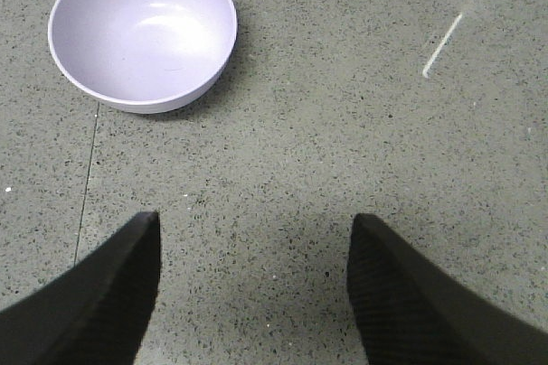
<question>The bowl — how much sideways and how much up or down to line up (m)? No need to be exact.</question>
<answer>Just 0.09 metres to the left and 0.02 metres up.</answer>
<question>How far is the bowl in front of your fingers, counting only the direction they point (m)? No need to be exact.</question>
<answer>Roughly 0.28 metres.</answer>
